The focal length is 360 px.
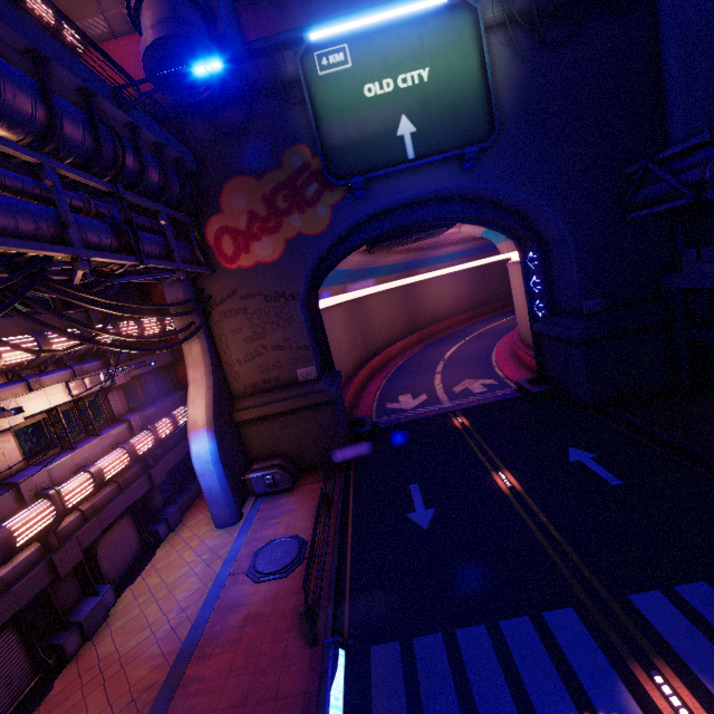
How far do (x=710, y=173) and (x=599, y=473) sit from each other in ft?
36.2

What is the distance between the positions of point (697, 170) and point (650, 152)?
4.25 meters

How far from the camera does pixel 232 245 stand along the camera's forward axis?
16875 mm

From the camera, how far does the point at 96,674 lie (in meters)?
9.74

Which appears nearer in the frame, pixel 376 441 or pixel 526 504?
pixel 526 504

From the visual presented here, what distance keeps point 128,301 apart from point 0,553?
7.26 metres

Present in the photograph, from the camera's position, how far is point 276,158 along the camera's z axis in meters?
16.2

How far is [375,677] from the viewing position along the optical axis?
26.6 feet

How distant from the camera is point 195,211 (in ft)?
53.2

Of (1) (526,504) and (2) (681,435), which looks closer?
(1) (526,504)

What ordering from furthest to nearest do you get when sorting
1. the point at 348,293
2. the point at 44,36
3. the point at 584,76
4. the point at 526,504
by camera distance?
the point at 348,293, the point at 584,76, the point at 526,504, the point at 44,36

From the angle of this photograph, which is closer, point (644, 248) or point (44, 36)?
point (44, 36)

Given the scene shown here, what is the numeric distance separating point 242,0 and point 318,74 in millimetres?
6424

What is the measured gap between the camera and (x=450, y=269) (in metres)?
52.8

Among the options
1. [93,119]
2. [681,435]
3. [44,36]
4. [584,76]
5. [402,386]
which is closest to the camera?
[44,36]

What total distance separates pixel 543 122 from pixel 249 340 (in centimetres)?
1677

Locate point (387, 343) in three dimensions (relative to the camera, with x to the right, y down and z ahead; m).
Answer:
(3.57, -1.62, 41.53)

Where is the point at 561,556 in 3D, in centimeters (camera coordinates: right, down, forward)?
(576, 560, 1005)

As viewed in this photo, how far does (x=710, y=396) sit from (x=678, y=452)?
5030 millimetres

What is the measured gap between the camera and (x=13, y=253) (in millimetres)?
7734

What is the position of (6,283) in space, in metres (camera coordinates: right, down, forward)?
(-7.05, -1.47, 7.17)

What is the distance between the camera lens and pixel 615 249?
1678 cm

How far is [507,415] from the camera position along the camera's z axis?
1958cm
